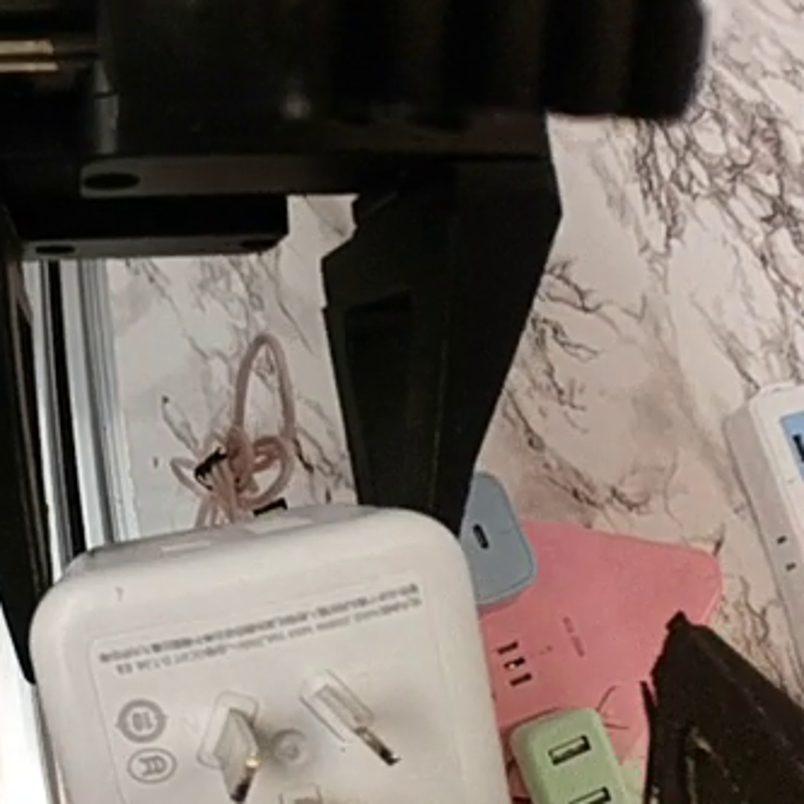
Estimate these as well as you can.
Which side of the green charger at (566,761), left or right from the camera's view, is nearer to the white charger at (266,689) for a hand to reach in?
left

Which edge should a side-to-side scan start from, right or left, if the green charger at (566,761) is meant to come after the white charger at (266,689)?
left

